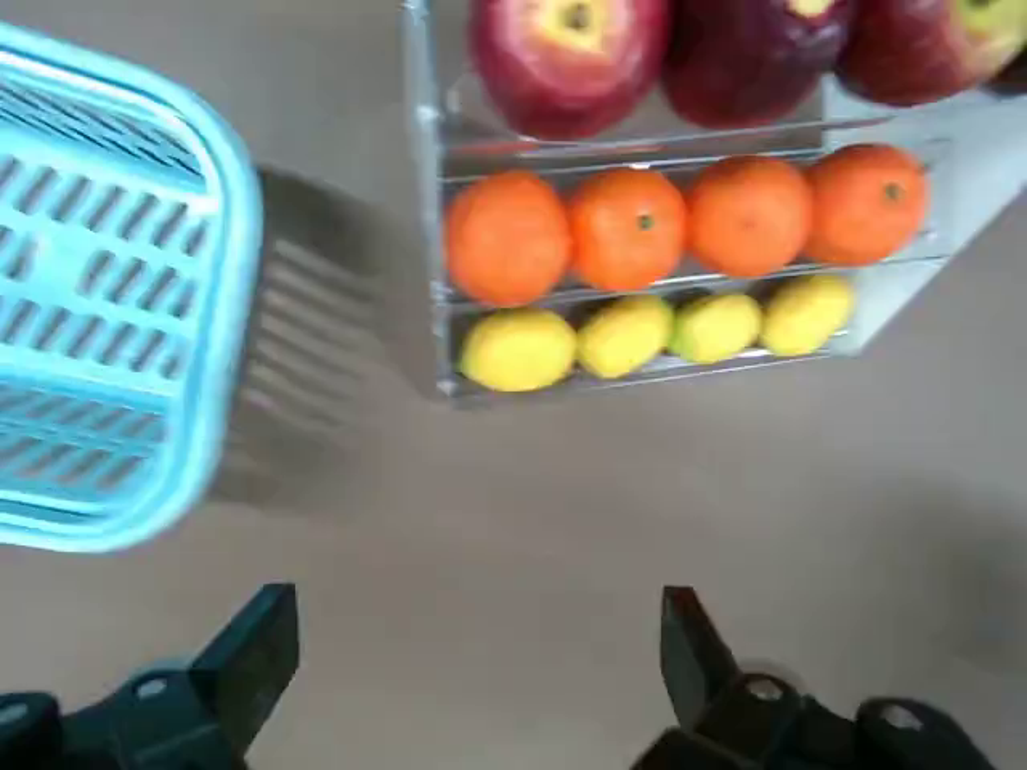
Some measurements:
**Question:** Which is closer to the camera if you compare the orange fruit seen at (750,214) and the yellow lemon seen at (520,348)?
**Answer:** The closer one is the orange fruit.

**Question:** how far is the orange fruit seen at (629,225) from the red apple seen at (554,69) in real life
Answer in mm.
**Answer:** They're about 123 mm apart.

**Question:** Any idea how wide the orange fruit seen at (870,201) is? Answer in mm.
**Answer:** Close to 67 mm.

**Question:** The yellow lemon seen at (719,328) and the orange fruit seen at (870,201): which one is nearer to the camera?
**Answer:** The orange fruit.

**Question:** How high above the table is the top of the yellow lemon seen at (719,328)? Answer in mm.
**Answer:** It reaches 50 mm.

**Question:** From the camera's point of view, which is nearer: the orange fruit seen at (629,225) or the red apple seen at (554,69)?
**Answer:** It looks like the red apple is nearer.

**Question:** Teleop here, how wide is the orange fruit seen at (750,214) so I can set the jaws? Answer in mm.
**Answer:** About 66 mm, judging by the image.

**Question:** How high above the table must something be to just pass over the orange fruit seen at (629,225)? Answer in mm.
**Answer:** Its top is 155 mm up.

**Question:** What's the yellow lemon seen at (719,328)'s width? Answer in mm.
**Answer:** roughly 68 mm

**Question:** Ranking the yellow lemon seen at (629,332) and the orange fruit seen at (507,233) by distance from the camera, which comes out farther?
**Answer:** My answer is the yellow lemon.

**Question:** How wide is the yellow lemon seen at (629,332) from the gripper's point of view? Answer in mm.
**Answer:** Looks like 53 mm.

